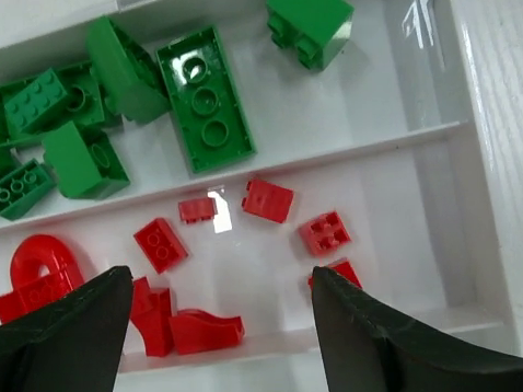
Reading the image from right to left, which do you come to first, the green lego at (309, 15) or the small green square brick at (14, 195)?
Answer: the green lego
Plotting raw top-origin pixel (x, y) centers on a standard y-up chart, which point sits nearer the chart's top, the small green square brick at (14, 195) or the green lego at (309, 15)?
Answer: the small green square brick
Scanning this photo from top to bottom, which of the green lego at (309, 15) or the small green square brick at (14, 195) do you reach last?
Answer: the small green square brick
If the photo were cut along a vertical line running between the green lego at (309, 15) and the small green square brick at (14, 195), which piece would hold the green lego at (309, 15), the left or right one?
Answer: right
